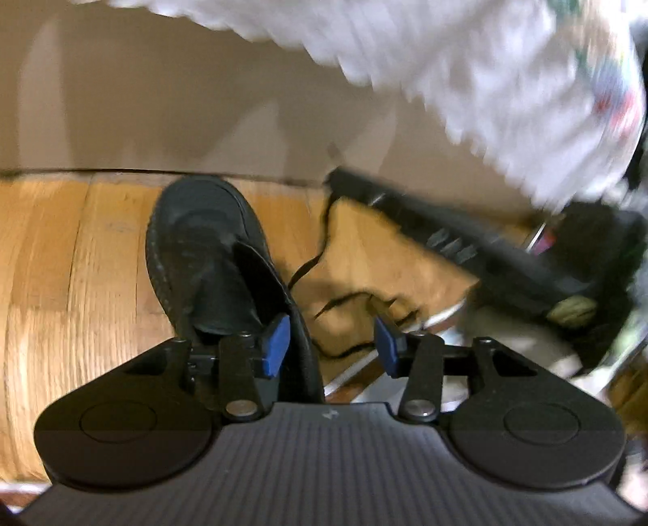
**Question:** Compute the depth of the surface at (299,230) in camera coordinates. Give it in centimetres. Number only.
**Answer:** 36.3

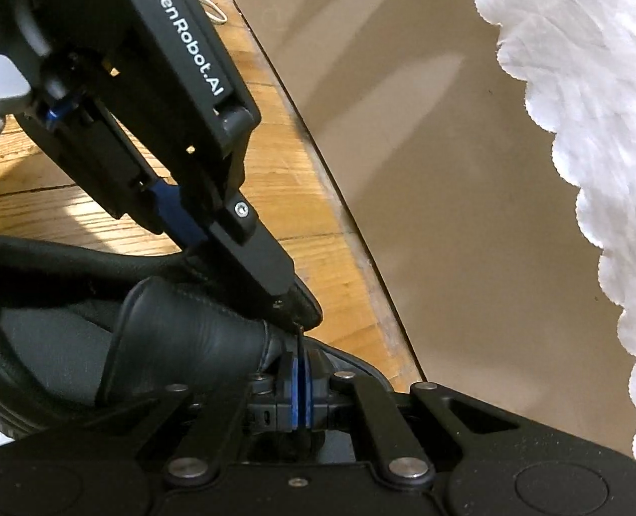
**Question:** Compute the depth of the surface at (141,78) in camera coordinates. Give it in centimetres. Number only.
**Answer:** 8.0

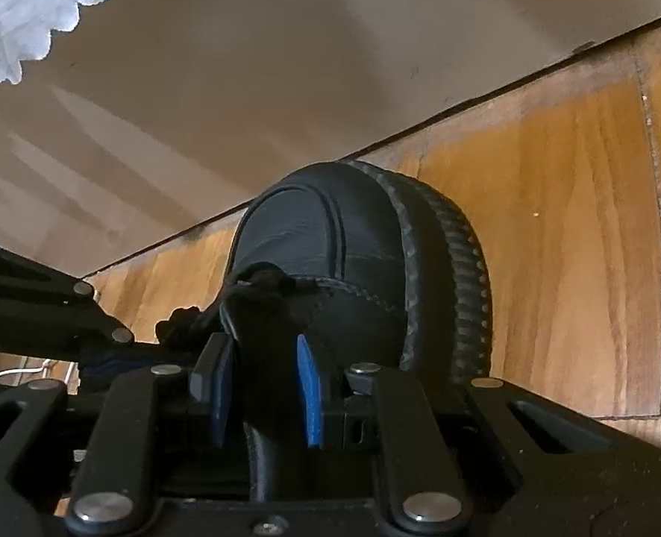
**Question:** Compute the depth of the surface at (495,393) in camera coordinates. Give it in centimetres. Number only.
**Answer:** 9.4

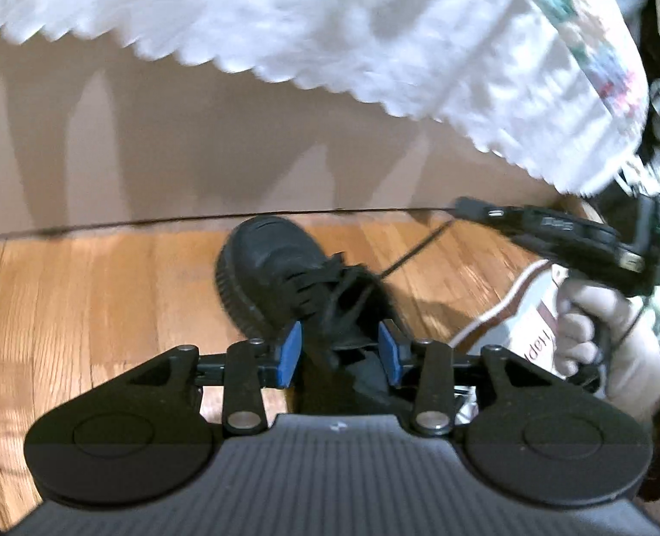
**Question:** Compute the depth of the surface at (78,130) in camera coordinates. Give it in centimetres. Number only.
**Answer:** 20.4

